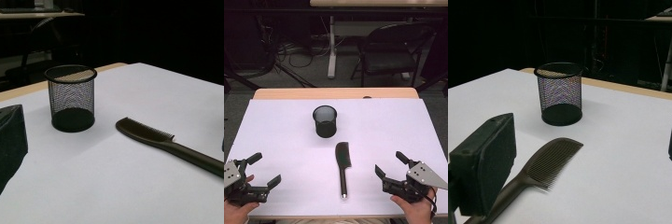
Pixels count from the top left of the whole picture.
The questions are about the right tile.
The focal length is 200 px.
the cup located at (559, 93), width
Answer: 0.076 m
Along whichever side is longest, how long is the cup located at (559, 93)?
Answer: 0.123 m
